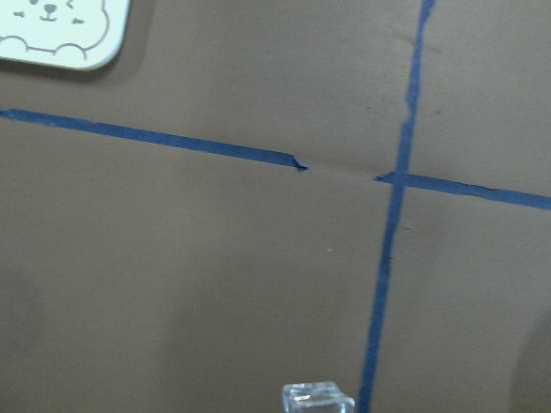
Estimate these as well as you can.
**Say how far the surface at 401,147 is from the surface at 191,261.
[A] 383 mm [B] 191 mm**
[B] 191 mm

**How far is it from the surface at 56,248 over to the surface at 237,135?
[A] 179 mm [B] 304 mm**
[A] 179 mm

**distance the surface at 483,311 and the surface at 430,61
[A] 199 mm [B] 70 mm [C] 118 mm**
[A] 199 mm

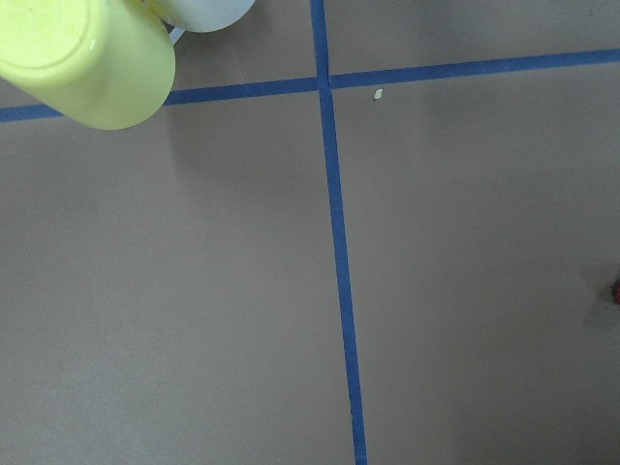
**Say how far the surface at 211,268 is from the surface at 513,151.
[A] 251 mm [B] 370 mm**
[A] 251 mm

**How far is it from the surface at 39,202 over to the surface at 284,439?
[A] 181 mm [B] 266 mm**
[B] 266 mm

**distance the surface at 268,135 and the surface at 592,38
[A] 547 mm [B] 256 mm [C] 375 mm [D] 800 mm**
[B] 256 mm

